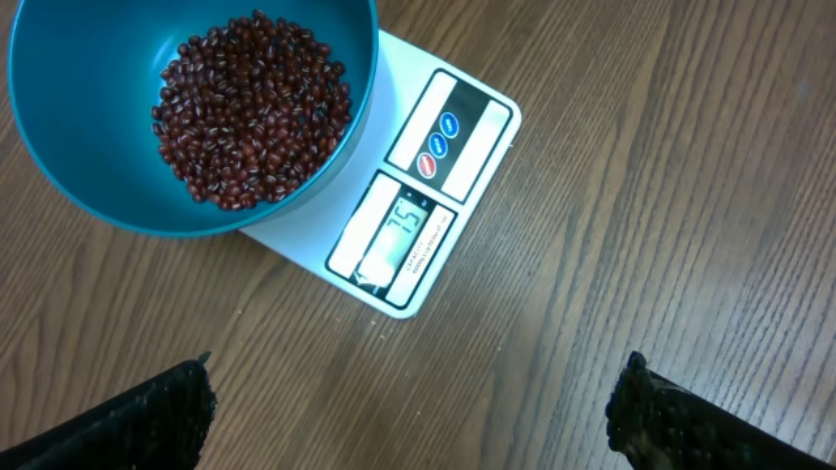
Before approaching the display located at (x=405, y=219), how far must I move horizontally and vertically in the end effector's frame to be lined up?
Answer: 1 cm to the left / 3 cm down
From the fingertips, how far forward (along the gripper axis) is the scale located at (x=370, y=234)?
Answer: 16 cm
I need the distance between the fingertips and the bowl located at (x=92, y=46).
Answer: 25 cm
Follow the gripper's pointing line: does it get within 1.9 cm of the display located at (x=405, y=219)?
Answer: No
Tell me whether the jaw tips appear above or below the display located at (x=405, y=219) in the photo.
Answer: Below
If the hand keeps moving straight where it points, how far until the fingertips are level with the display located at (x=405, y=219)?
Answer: 16 cm
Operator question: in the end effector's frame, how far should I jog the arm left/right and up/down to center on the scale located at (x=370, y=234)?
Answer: 3 cm to the left / 4 cm down
